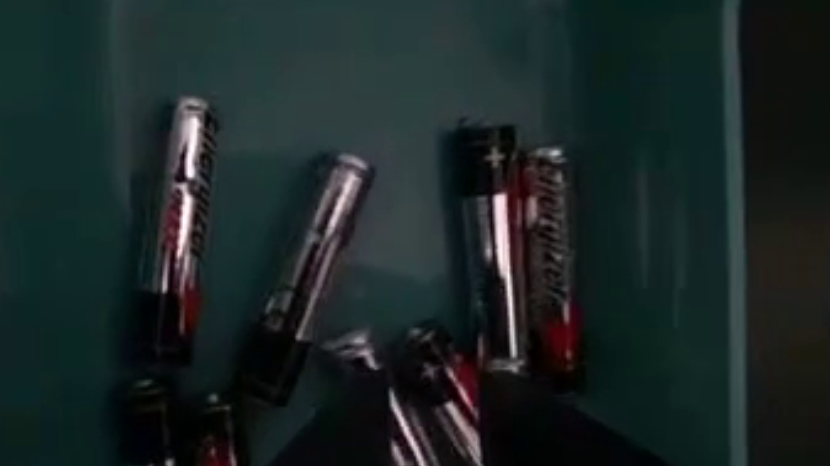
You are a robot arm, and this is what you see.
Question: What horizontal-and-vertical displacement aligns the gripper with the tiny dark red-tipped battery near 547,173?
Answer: right 22 millimetres, up 24 millimetres

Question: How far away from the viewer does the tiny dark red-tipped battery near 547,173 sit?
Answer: approximately 136 millimetres

